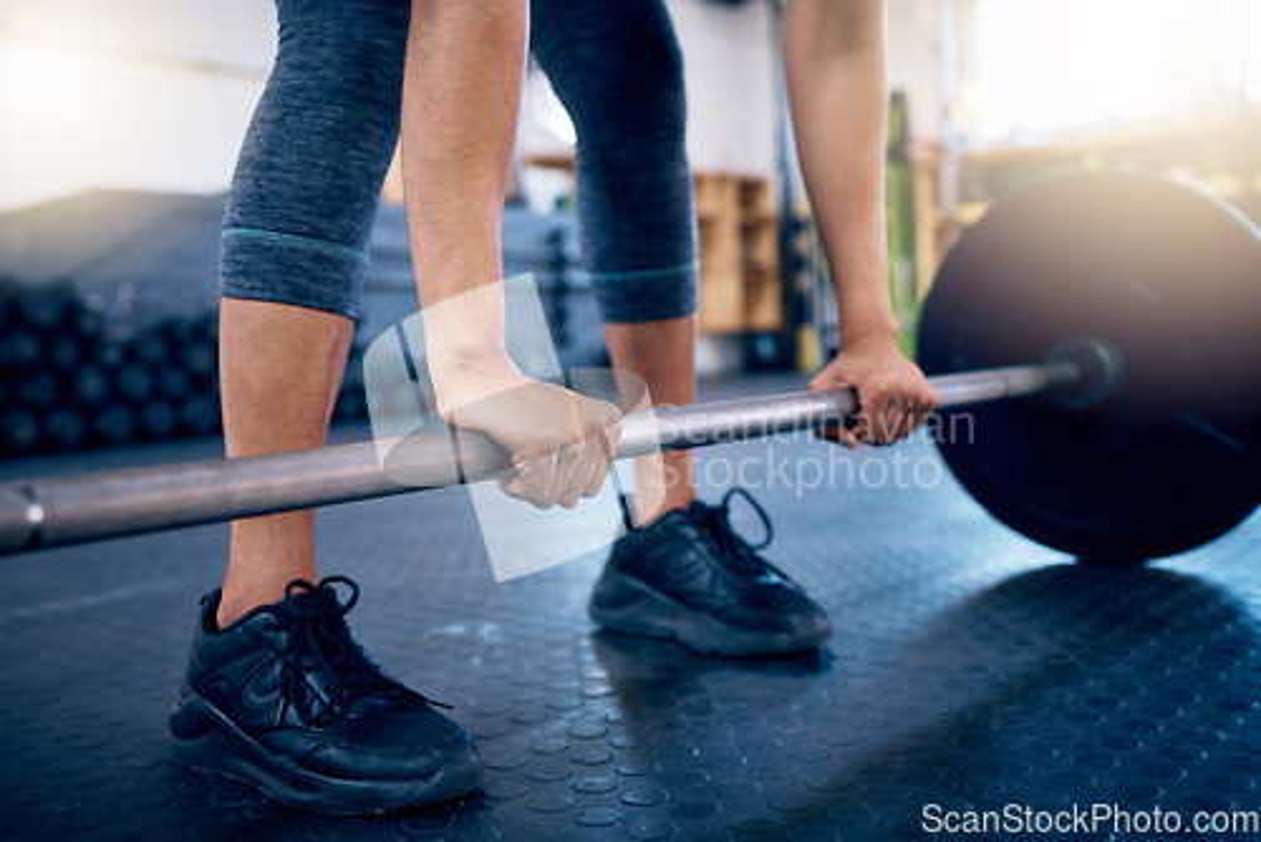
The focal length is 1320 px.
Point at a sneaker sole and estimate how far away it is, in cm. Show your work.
Location: (301, 782)
Endpoints: (170, 742), (472, 790)
Apparent size = √((472 − 170)² + (790 − 742)²) = 306 px
True size ≈ 22.2 cm
Distance = focal length × true size ÷ apparent size = 1320 × 22.2 ÷ 306 = 95.8 cm
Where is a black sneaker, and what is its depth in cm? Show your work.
Location: (313, 712)
Endpoints: (190, 656), (475, 787)
Apparent size = √((475 − 190)² + (787 − 656)²) = 314 px
True size ≈ 23.3 cm
Distance = focal length × true size ÷ apparent size = 1320 × 23.3 ÷ 314 = 97.9 cm
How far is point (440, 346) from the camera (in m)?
0.917
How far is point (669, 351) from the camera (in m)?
1.367
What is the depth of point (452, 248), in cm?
91.7
